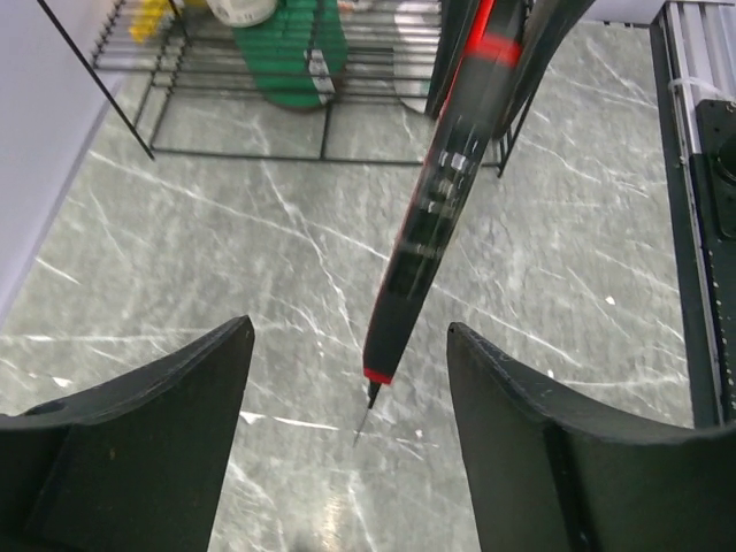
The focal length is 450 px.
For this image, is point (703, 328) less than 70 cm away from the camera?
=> Yes
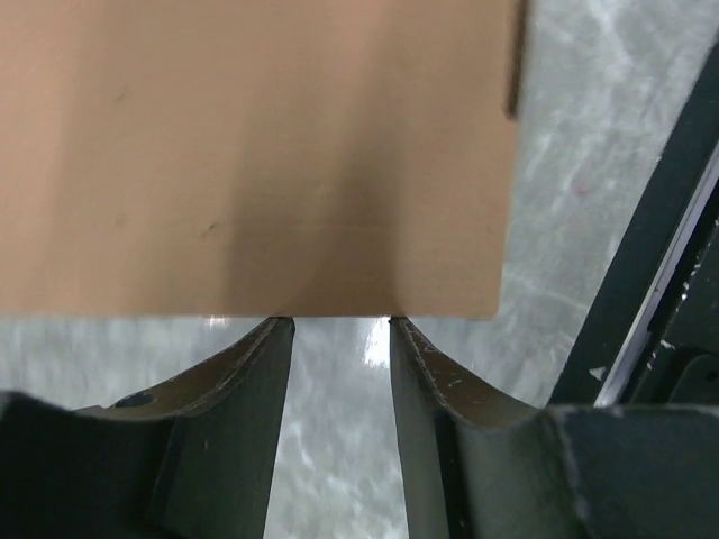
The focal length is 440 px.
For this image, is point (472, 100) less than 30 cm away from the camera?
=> Yes
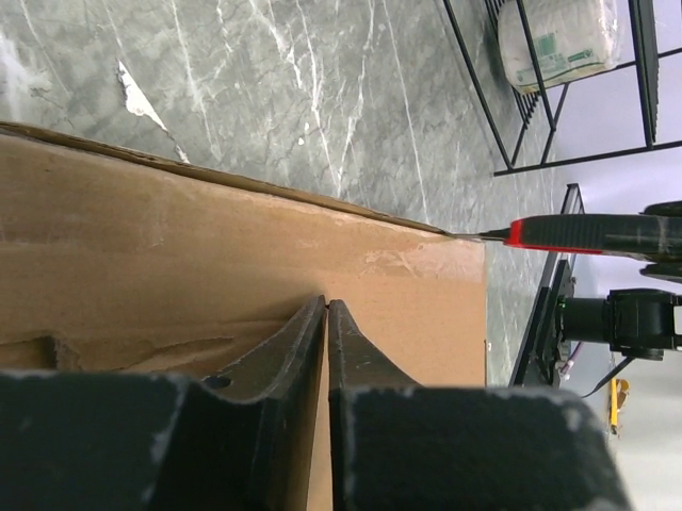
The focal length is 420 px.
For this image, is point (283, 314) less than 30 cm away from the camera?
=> Yes
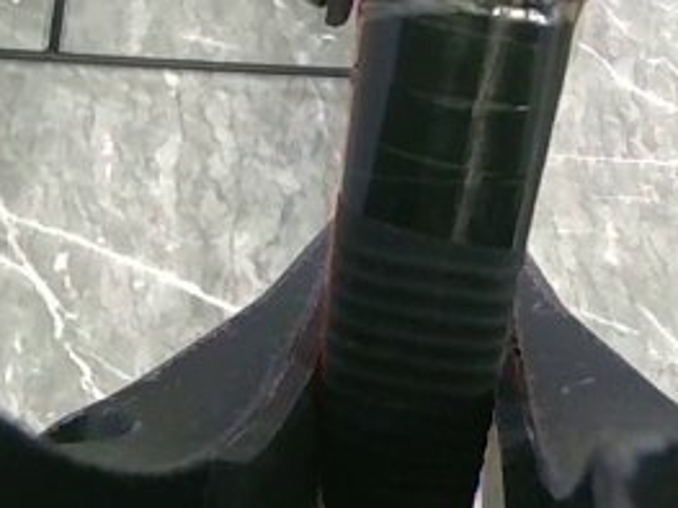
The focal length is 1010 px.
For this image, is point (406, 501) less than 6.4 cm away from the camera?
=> Yes
